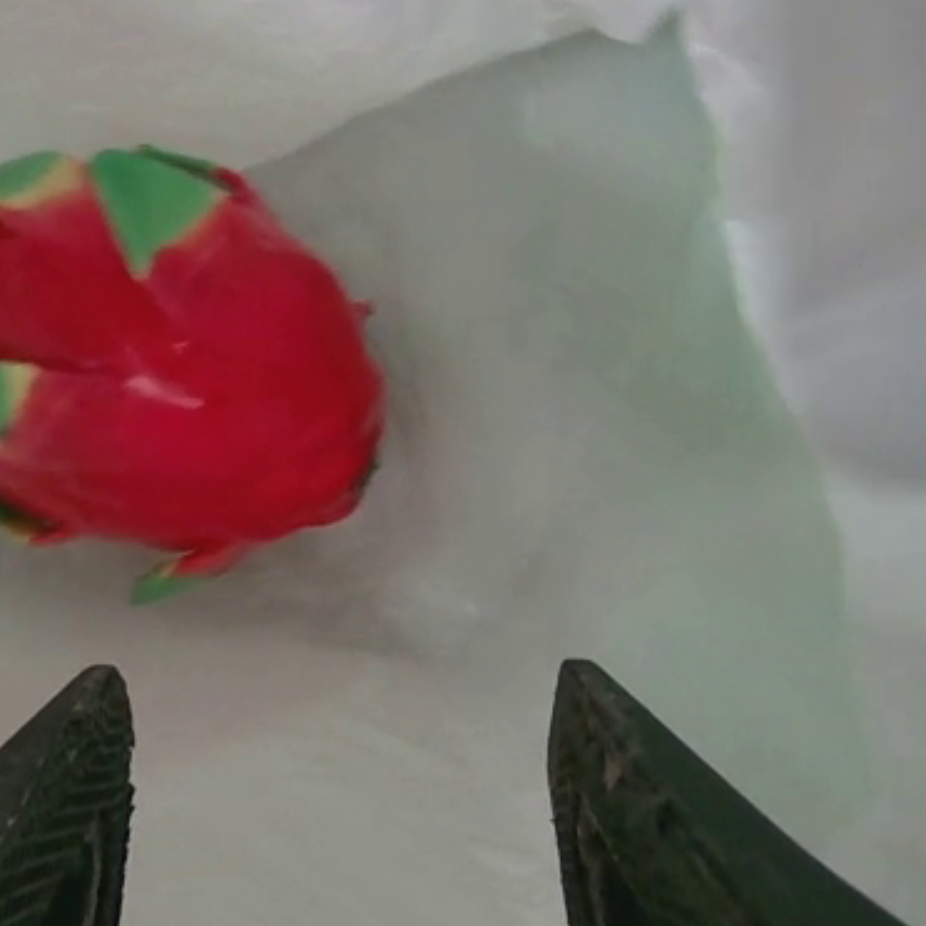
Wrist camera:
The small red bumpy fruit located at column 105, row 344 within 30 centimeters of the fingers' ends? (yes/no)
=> yes
